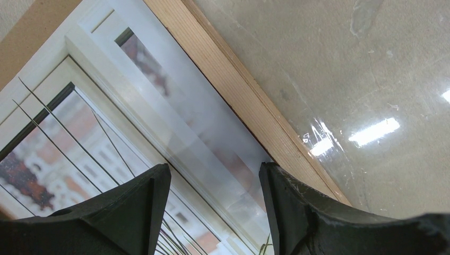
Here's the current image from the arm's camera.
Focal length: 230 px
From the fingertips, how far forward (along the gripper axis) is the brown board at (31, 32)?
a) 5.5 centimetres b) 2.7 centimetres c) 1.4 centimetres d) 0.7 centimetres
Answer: a) 5.5 centimetres
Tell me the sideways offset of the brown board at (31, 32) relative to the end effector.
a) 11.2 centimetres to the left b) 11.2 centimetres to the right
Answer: a) 11.2 centimetres to the left
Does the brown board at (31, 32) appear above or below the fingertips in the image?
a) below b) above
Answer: b) above
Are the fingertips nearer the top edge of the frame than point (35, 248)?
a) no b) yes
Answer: b) yes
